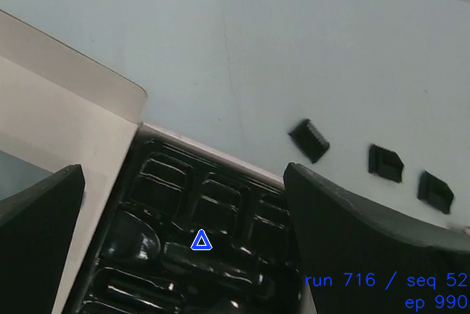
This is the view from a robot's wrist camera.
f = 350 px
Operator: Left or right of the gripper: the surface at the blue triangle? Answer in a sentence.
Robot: Relative to my fingers, the surface at the blue triangle is on my right.
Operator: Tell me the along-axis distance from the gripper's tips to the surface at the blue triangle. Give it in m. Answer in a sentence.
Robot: To be level with the surface at the blue triangle, the gripper must still advance 0.044 metres.
